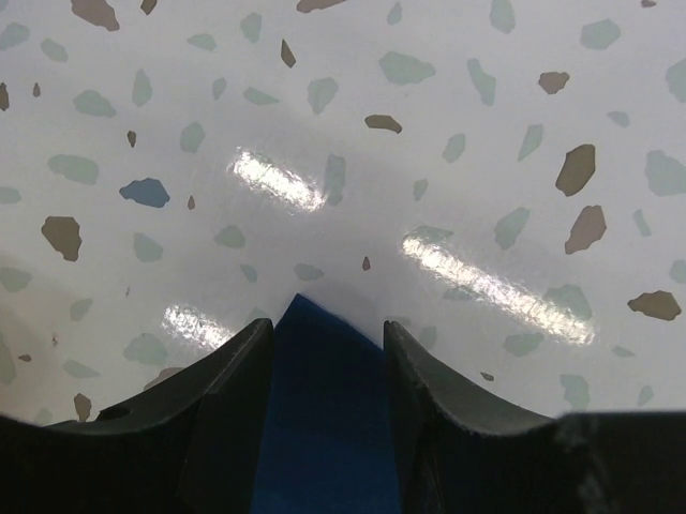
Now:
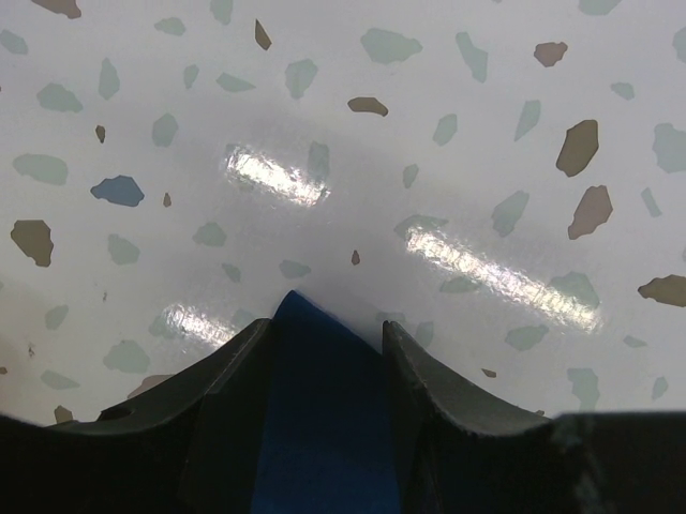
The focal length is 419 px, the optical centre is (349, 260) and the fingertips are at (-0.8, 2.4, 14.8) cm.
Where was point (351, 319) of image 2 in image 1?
[359, 321]
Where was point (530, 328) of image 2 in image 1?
[526, 335]
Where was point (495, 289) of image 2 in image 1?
[495, 298]
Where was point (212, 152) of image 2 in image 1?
[236, 160]
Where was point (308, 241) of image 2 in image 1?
[322, 246]
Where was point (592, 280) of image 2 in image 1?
[585, 292]
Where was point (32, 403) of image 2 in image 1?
[53, 390]
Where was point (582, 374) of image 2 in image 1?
[574, 380]
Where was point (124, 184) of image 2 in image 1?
[152, 186]
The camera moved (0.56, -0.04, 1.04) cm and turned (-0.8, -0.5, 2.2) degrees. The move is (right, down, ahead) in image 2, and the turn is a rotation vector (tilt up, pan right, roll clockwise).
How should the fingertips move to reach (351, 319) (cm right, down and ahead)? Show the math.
In image 1: (359, 321)
Lens distortion: small
Without the rotation = (359, 321) rotated by (0.8, 0.5, -2.2) degrees = (365, 315)
Shift in x = 365 - 351 = 14 px
Pixels from centre = 365 - 349 = 16 px
Depth = (focal length * move right - pixels from centre * move ahead) / shift = (419 * 0.56 - 16 * 1.04) / 14 = (234.64 - 16.64) / 14 = 218 / 14 = 15.6 cm
Right of the camera = (x - centre x) * depth / focal length = (351 - 349) * 15.6 / 419 = 0.1 cm
Down from the camera = (y - centre y) * depth / focal length = (319 - 260) * 15.6 / 419 = 2.2 cm
From the fingertips = (right, down, depth) - fingertips = (0.1, 2.2, 15.6) - (-0.8, 2.4, 14.8) = (0.9, -0.2, 0.8) cm
Between the fingers? maybe
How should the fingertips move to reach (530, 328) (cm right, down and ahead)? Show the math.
In image 1: (526, 335)
Lens distortion: small
Without the rotation = (526, 335) rotated by (0.8, 0.5, -2.2) degrees = (533, 322)
Shift in y = 322 - 328 = -6 px, too small to triangulate
Estimated depth ~ 15.0 cm
Right of the camera = (x - centre x) * depth / focal length = (530 - 349) * 15.0 / 419 = 6.5 cm
Down from the camera = (y - centre y) * depth / focal length = (328 - 260) * 15.0 / 419 = 2.4 cm
From the fingertips = (right, down, depth) - fingertips = (6.5, 2.4, 15.0) - (-0.8, 2.4, 14.8) = (7.3, 0.0, 0.2) cm
Between the fingers? no
